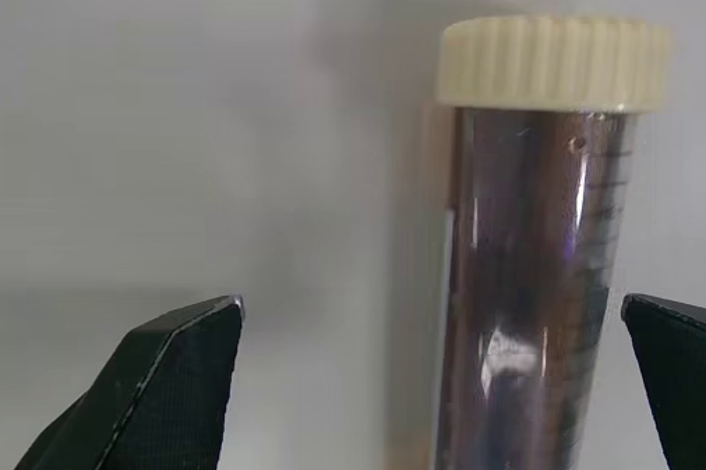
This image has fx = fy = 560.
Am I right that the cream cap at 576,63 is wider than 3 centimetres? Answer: no
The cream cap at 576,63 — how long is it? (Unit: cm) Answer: 3.5 centimetres
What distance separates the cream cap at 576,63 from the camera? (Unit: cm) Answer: 8.1 centimetres
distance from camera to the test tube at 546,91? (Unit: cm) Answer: 8.3 centimetres
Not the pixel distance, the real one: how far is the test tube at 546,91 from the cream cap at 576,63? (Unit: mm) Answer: 6 millimetres
